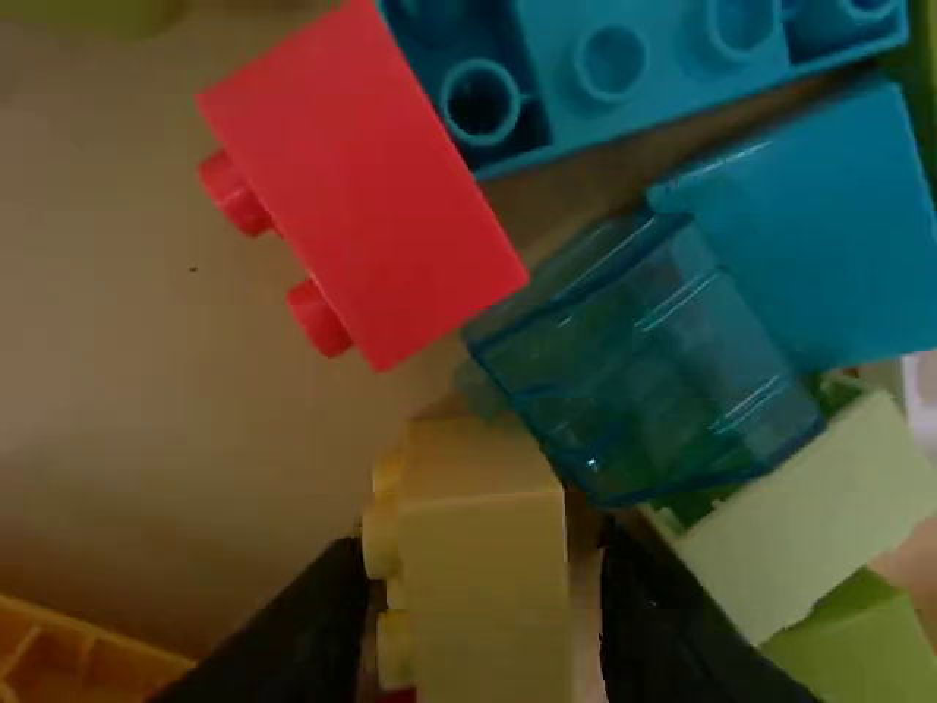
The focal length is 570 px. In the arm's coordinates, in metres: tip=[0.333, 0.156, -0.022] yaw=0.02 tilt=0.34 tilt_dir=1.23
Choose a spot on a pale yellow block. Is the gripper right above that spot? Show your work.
Pale yellow block: pixel (482, 588)
Where the gripper would land: (483, 564)
Gap right in the picture ≈ -0.004 m
Gap up in the picture ≈ 0.013 m, ignoring height (the point only appears below the landing spot because of the viewpoint)
Picture right, in the arm's axes = (cos(yaw), sin(yaw)) = (cos(0.02), sin(0.02)) = (1.000, 0.020)
Picture up, in the arm's axes = (-sin(yaw), cos(yaw)) = (-0.020, 1.000)
Move = gap right · picture right + gap up · picture up = -0.004 · (1.000, 0.020) + 0.013 · (-0.020, 1.000) = (-0.004, 0.013) m
Target = tip + move = (0.333, 0.156) + (-0.004, 0.013) = (0.329, 0.169) m
Length of the move = √((-0.004)² + 0.013²) = 0.014 m
Lined up (within 0.02 m)? 0.014 < 0.02, so yes
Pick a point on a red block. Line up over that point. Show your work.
Red block: pixel (366, 176)
Where the gripper would land: (483, 564)
Gap right in the picture ≈ -0.015 m
Gap up in the picture ≈ 0.057 m
Picture right, in the arm's axes = (cos(yaw), sin(yaw)) = (cos(0.02), sin(0.02)) = (1.000, 0.020)
Picture up, in the arm's axes = (-sin(yaw), cos(yaw)) = (-0.020, 1.000)
Move = gap right · picture right + gap up · picture up = -0.015 · (1.000, 0.020) + 0.057 · (-0.020, 1.000) = (-0.016, 0.057) m
Target = tip + move = (0.333, 0.156) + (-0.016, 0.057) = (0.317, 0.213) m
Length of the move = √((-0.016)² + 0.057²) = 0.059 m
Lined up already (within 0.02 m)? 0.059 ≥ 0.02, so no
